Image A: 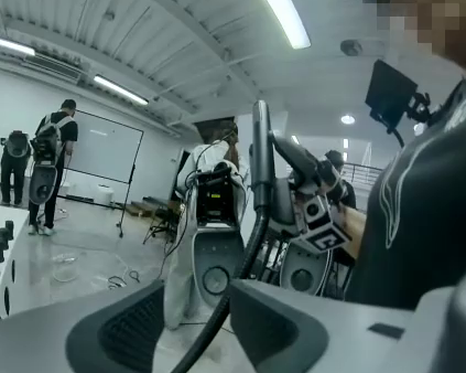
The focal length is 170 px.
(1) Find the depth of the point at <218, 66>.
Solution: 1.94 metres
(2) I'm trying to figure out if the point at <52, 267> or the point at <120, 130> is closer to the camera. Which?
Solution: The point at <52, 267>
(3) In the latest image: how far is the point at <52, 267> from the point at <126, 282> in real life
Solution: 0.71 metres
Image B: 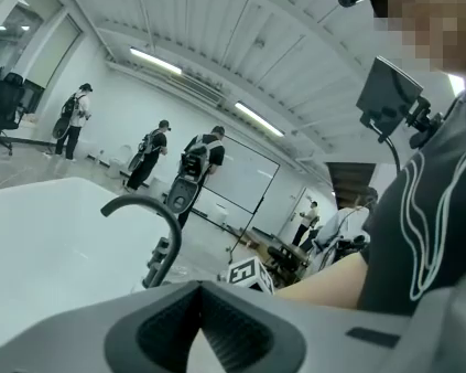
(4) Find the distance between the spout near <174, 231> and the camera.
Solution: 0.34 metres
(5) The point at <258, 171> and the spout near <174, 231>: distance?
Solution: 2.36 metres
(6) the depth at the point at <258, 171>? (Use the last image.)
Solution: 2.61 metres
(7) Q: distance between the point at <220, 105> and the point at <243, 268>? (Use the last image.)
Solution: 4.53 metres
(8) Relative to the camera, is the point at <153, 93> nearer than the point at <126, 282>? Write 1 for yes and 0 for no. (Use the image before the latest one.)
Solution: 0
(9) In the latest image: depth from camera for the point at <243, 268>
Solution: 0.27 metres
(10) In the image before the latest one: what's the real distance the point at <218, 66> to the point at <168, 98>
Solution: 1.60 metres
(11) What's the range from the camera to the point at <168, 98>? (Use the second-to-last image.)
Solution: 3.04 metres
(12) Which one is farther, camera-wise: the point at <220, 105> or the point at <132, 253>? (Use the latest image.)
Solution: The point at <220, 105>
